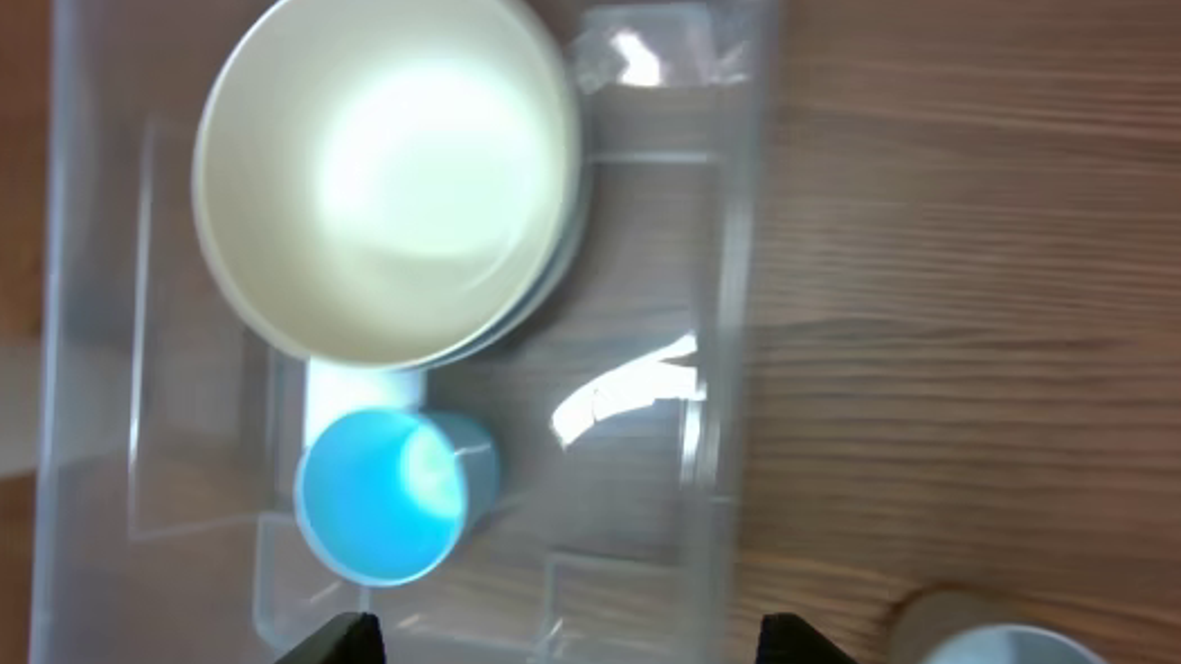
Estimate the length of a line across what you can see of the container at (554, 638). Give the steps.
True span ≈ 30.7 cm
Edge pixels: (47, 376), (737, 402)
Span in the image = √((737 − 47)² + (402 − 376)²) = 690 px
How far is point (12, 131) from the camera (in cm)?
46.5
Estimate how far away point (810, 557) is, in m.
0.357
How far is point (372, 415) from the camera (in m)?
0.318
